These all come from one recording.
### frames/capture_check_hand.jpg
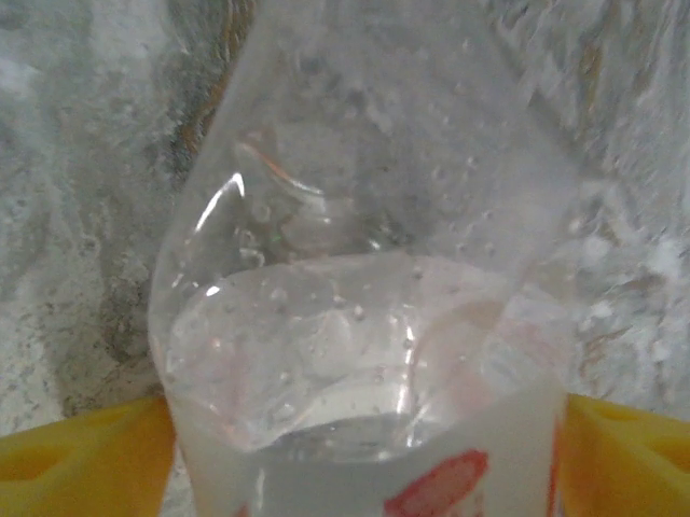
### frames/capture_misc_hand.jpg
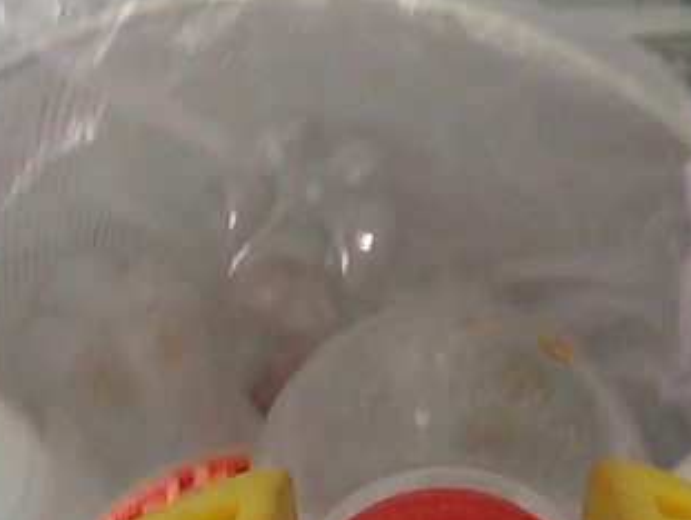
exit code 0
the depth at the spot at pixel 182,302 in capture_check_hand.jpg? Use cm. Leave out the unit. 9.2
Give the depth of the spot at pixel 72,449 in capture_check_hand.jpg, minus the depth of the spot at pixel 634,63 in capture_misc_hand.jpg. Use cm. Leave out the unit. -12.1
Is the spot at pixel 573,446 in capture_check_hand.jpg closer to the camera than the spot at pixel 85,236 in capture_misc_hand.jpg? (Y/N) Y
